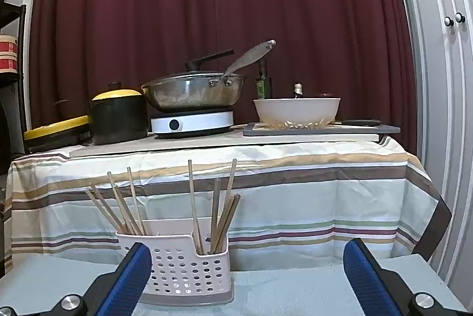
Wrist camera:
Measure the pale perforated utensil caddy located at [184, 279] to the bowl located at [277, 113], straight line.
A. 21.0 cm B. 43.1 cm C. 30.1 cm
B. 43.1 cm
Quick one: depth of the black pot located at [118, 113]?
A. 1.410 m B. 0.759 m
B. 0.759 m
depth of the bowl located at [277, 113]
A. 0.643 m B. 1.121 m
A. 0.643 m
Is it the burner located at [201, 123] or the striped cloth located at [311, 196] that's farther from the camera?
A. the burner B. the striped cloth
A. the burner
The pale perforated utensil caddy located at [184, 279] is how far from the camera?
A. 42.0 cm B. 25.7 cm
A. 42.0 cm
